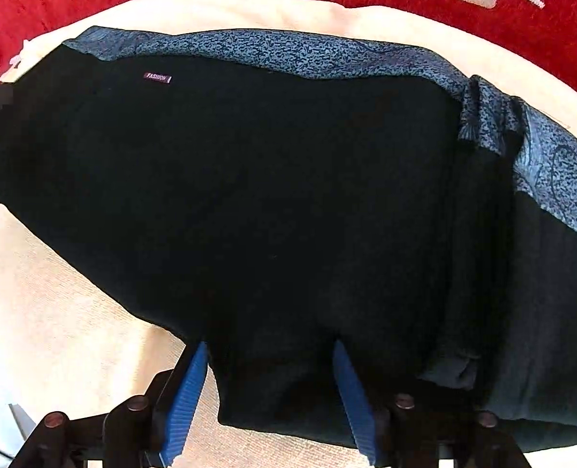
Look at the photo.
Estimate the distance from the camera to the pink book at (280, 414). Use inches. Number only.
not in the image
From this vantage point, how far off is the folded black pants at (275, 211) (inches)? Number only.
5.4
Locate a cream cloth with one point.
(33, 327)
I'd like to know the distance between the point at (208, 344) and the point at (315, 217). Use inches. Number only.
3.0
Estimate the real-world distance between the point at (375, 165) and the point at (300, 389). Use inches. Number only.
4.2
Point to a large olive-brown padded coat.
can't see any large olive-brown padded coat
